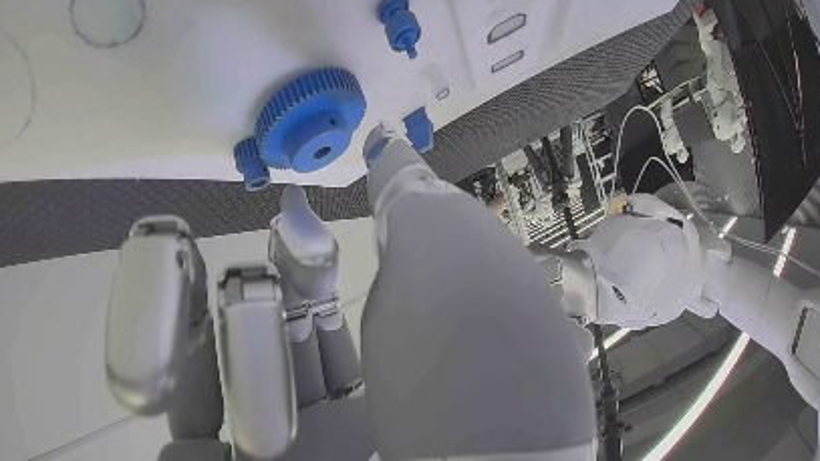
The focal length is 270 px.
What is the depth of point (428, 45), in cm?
13.2
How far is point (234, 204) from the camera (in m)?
0.24
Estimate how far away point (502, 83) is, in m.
0.20
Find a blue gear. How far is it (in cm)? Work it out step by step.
Pixel: (307, 123)
Endpoints: (262, 154), (360, 89)
Apparent size = √((360 − 262)² + (154 − 89)²) = 118 px
Physical size ≈ 5.8 cm
Distance from the camera = focal length × physical size / apparent size = 270 × 5.8 / 118 = 13.3 cm
